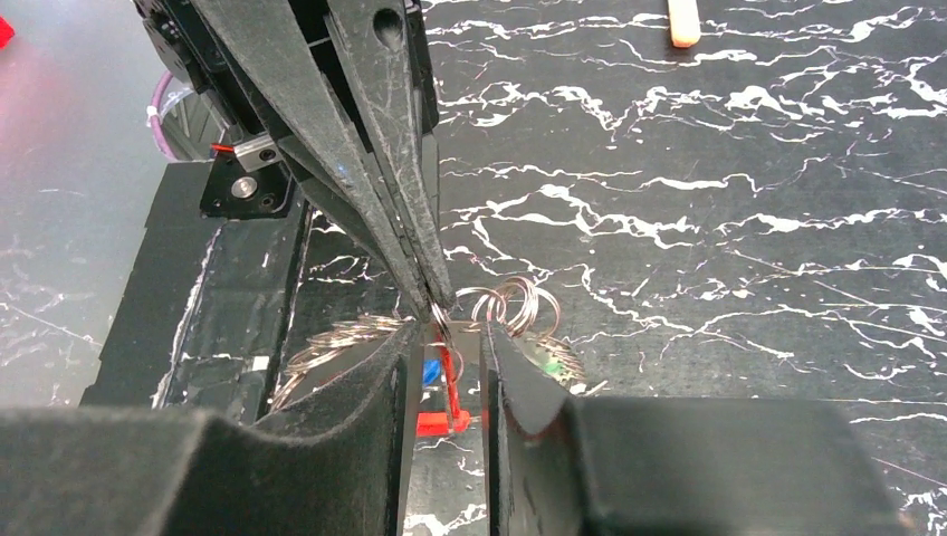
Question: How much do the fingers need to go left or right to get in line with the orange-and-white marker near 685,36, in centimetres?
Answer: 19.9 cm to the right.

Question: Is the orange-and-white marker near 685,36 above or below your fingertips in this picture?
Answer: Above.

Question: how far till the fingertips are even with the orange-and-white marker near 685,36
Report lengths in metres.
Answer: 0.348 m.

